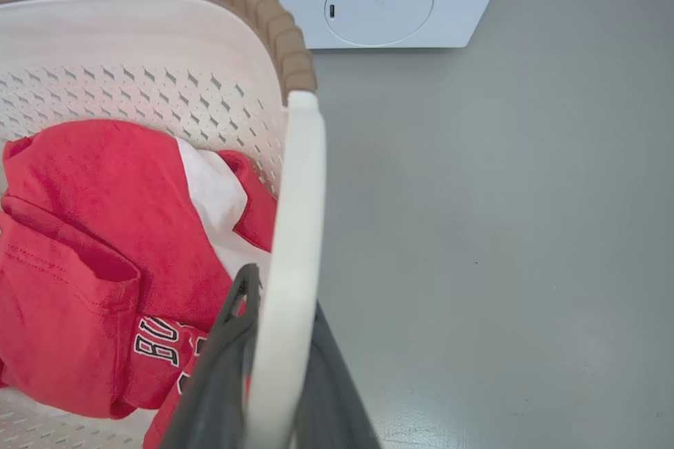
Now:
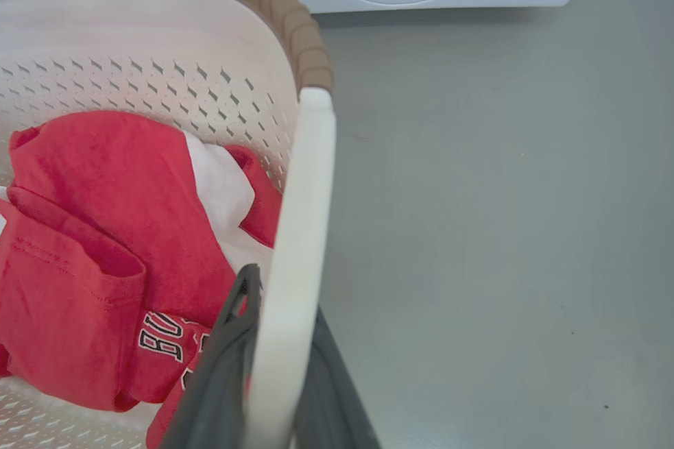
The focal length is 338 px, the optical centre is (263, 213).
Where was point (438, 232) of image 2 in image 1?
[390, 158]
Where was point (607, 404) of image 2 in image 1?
[477, 237]
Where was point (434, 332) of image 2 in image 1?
[389, 208]
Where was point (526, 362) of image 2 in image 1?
[435, 219]
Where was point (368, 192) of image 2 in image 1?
[353, 139]
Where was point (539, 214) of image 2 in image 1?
[443, 145]
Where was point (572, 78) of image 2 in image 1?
[462, 73]
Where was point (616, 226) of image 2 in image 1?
[482, 149]
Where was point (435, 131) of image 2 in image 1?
[389, 105]
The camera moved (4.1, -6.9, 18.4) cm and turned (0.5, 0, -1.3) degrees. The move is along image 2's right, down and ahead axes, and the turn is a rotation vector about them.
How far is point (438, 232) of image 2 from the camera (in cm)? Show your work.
In image 1: (390, 158)
Lens distortion: small
Without the rotation = (390, 158) rotated by (-0.5, 0, 1.3) degrees = (391, 164)
Parallax in y = 164 - 232 = -68 px
Pixels from centre = 164 - 213 = -49 px
Depth = (focal length · move down - pixels from centre · move ahead) / parallax = (338 · (-6.9) - (-49) · 18.4) / (-68) = (-2332.2 - (-901.6)) / (-68) = -1430.6 / (-68) = 21.0 cm
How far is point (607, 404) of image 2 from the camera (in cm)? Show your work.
In image 1: (477, 237)
Lens distortion: too large to triangulate
Estimated depth ≈ 17.0 cm
